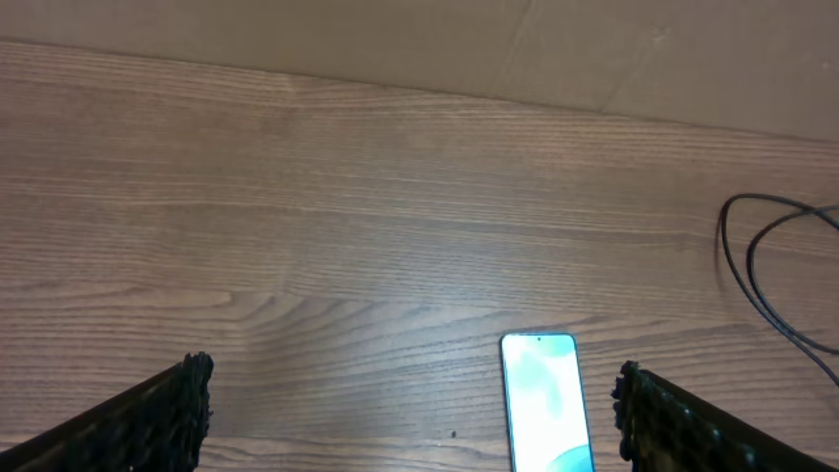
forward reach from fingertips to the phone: 23.1cm
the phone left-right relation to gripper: Right
